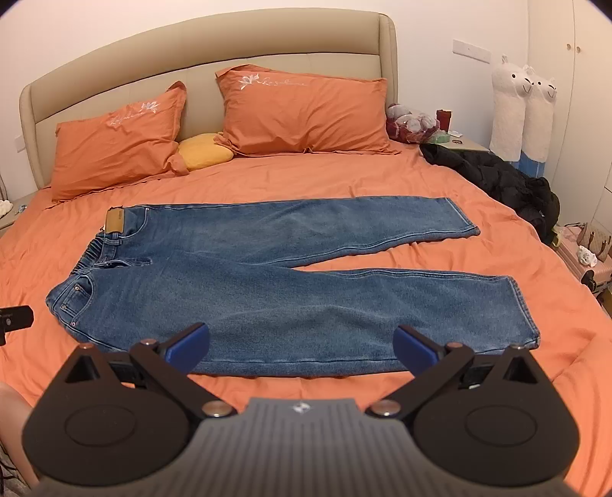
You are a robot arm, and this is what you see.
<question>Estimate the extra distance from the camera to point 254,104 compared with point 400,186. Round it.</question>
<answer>7 in</answer>
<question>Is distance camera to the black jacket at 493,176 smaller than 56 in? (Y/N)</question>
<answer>Y</answer>
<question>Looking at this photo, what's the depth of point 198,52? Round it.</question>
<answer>35 in</answer>
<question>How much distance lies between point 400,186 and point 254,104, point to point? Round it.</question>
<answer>23 in</answer>
